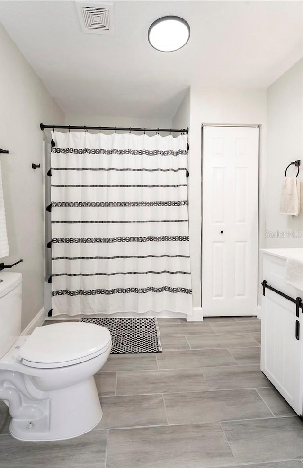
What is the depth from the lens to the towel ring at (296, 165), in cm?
231.1
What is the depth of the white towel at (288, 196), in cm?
228.3
